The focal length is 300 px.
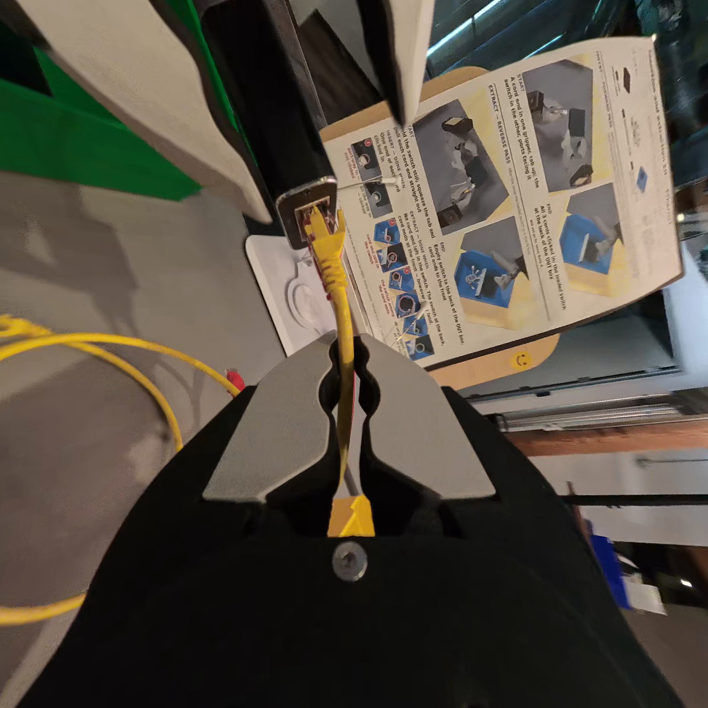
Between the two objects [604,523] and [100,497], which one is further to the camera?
[604,523]

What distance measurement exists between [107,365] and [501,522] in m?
0.302

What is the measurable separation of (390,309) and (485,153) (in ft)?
0.639

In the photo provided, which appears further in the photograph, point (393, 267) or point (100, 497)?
point (393, 267)

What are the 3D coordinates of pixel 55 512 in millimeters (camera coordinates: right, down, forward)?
(-205, 109, 204)

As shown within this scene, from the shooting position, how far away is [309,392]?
9.3 centimetres

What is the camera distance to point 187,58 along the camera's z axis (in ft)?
0.211

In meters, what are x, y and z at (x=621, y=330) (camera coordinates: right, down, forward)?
(3.430, -0.296, 3.813)

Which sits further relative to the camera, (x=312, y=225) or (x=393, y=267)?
(x=393, y=267)

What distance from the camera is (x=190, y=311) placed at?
0.322 meters

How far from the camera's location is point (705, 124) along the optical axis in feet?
8.896

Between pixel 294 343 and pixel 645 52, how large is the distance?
55.6 centimetres

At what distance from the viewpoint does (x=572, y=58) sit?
311 mm

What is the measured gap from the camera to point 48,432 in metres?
0.209

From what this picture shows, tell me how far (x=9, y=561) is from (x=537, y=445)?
3127 millimetres

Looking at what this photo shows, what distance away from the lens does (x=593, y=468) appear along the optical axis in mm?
4313

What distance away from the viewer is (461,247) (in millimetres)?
344
